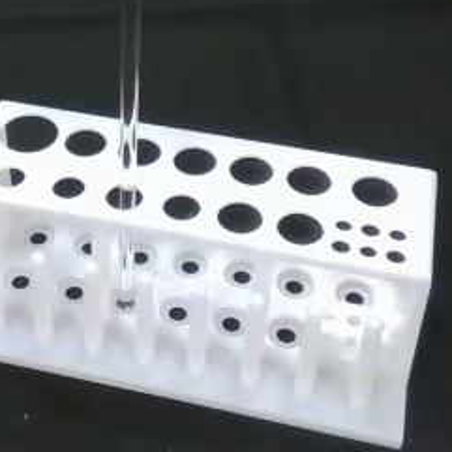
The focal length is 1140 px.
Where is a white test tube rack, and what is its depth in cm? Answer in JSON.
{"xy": [207, 261], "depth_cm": 54.6}
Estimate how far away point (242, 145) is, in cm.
58.2
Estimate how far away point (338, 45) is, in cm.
77.4
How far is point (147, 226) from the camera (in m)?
0.543
